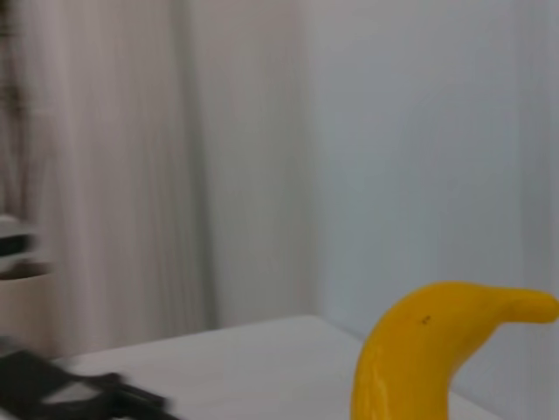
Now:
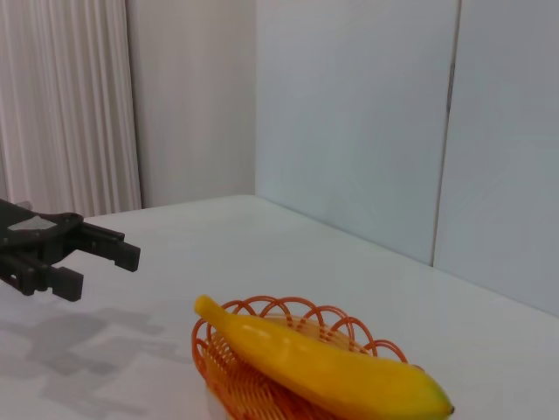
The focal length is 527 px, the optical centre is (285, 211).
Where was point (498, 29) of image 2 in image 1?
out of view
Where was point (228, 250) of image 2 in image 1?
[267, 393]
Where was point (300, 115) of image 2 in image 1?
[346, 234]
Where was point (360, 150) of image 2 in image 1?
[413, 278]
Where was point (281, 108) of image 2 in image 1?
[327, 225]
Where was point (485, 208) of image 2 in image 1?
out of view
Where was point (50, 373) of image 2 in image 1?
out of view
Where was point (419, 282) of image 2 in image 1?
out of view
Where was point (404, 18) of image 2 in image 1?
[455, 144]
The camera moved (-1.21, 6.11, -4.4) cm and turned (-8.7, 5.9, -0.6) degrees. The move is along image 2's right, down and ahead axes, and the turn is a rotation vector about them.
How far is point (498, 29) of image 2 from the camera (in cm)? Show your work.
In image 1: out of view, so can't triangulate
Depth by eye ≈ 48.5 cm
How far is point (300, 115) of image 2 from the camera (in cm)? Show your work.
In image 1: (346, 234)
Lens distortion: small
With the camera's turn undone = (346, 234) rotated by (8.7, -5.9, 0.6) degrees = (292, 154)
Parallax in y = 154 − 115 = 39 px
Pixels from centre = 154 − 211 = -57 px
Depth = (focal length × move down − pixels from centre × move ahead) ÷ parallax = (527 × 6.11 − (-57) × (-4.4)) ÷ 39 = (3219.97 − 250.8) ÷ 39 = 2969.17 ÷ 39 = 76.1 cm
